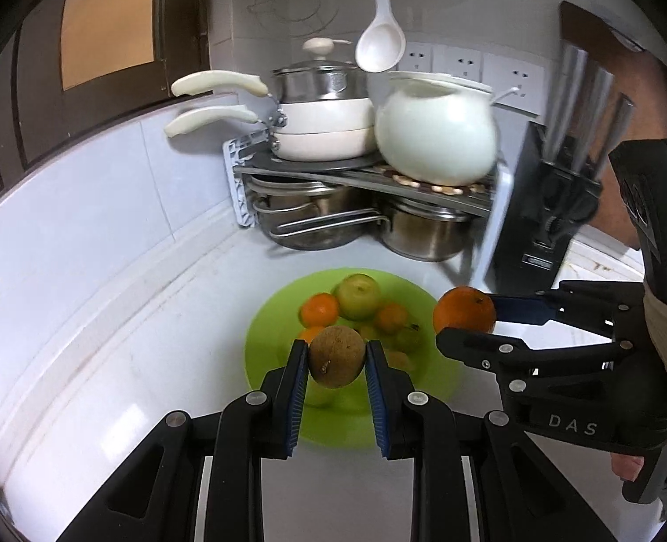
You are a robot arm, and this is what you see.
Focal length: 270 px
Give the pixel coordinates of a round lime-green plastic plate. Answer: column 432, row 379
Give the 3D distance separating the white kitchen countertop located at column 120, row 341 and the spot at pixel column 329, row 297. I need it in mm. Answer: 297 mm
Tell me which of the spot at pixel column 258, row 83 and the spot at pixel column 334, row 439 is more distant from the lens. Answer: the spot at pixel column 258, row 83
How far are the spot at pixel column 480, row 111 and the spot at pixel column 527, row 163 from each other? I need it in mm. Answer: 91 mm
